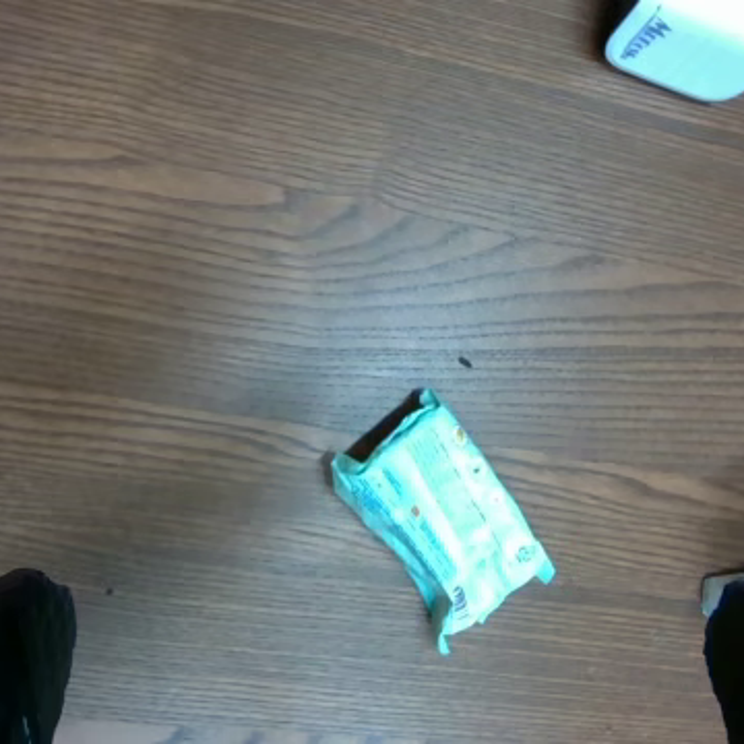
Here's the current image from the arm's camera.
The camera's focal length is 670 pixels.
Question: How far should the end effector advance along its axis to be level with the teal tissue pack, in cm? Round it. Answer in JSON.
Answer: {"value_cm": 21}

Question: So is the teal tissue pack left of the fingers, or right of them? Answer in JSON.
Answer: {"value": "right"}

